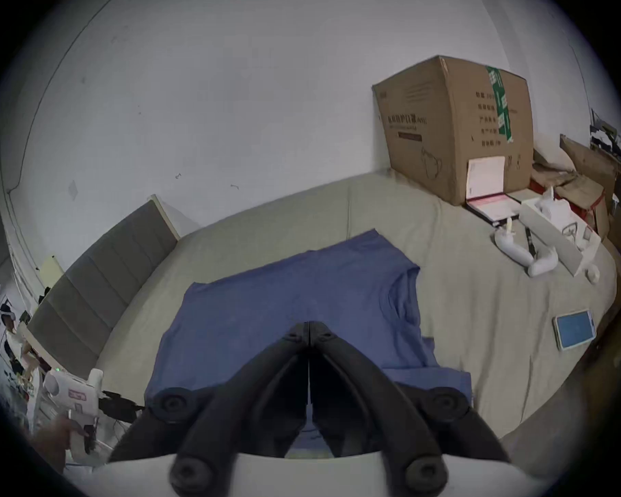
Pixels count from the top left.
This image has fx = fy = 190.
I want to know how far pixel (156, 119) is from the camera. 754 millimetres
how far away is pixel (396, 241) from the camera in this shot 487 millimetres
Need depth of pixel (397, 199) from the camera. 681 millimetres
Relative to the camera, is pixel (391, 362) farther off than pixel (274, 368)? yep
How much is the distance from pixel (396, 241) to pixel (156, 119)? 1427 millimetres
